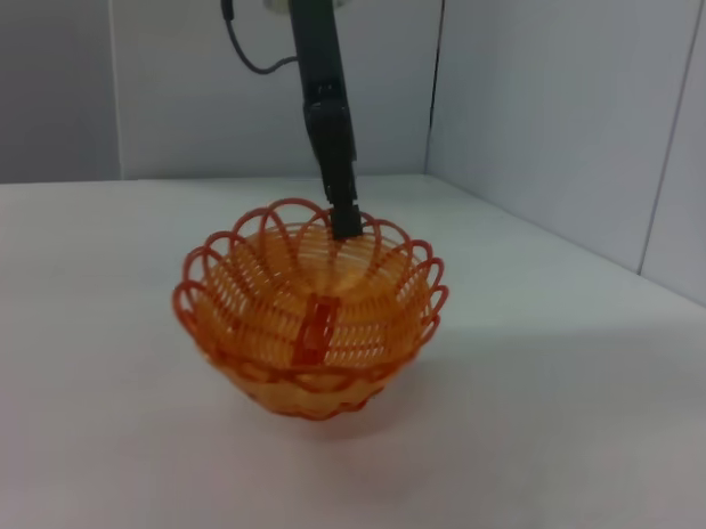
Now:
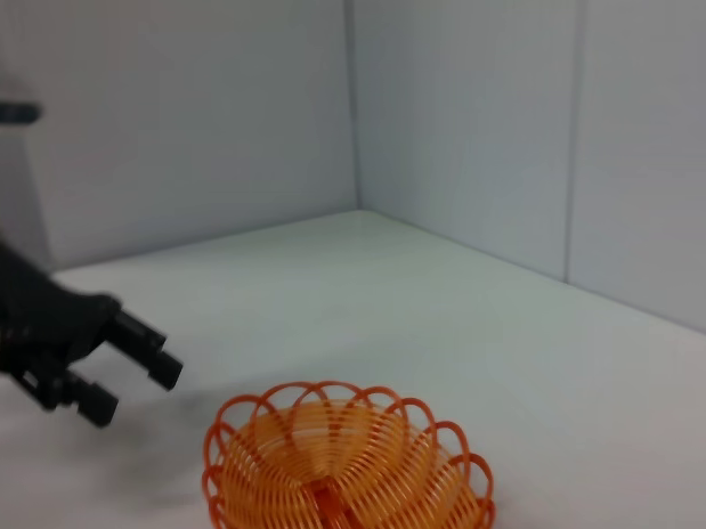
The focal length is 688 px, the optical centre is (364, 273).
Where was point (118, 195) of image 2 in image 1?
[192, 114]
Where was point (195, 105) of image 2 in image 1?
[284, 37]
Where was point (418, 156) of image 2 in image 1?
[499, 127]
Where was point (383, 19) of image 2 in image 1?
out of view
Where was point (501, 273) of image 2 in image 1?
[568, 255]
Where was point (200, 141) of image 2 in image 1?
[281, 75]
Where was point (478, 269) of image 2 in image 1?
[545, 248]
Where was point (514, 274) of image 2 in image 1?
[582, 259]
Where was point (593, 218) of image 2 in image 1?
[681, 212]
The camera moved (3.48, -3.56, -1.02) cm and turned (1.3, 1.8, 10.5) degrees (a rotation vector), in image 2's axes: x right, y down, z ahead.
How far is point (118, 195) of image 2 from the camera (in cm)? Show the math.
Match in image 1: (192, 114)
Lens distortion: small
Without the rotation = (192, 114) rotated by (-1.3, -1.8, -10.5) degrees = (145, 165)
Parallax in y = 165 - 195 = -30 px
Pixels from centre = 165 - 273 = -108 px
Depth = (focal length * move down - pixels from centre * move ahead) / parallax = (688 * (-3.56) - (-108) * (-1.02)) / (-30) = (-2449.28 - 110.16) / (-30) = -2559.44 / (-30) = 85.3 cm
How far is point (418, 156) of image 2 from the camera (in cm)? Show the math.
Match in image 1: (499, 127)
Lens distortion: small
Without the rotation = (499, 127) rotated by (-1.3, -1.8, -10.5) degrees = (449, 124)
Parallax in y = 124 - 156 = -32 px
Pixels from centre = 124 - 273 = -149 px
Depth = (focal length * move down - pixels from centre * move ahead) / parallax = (688 * (-3.56) - (-149) * (-1.02)) / (-32) = (-2449.28 - 151.98) / (-32) = -2601.26 / (-32) = 81.3 cm
